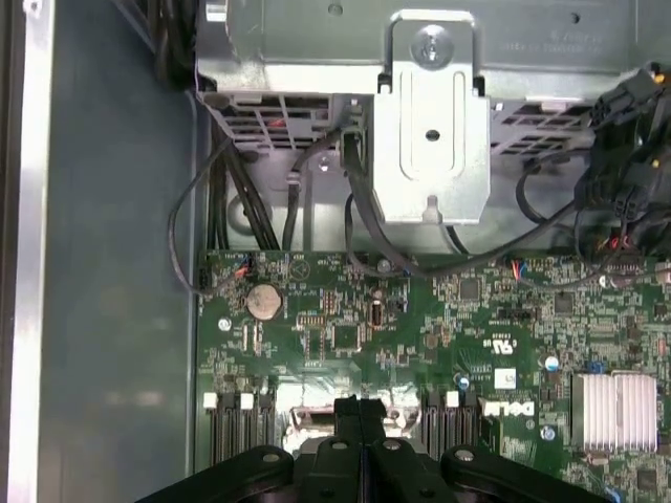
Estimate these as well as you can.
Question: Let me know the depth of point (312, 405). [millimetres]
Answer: about 248 mm

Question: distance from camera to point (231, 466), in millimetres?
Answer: about 100 mm

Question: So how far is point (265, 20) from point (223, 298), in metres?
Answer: about 0.151 m

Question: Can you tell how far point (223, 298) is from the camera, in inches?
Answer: about 9.8 in

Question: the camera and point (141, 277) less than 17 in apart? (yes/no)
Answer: yes

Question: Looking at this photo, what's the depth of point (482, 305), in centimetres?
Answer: about 25.2 cm

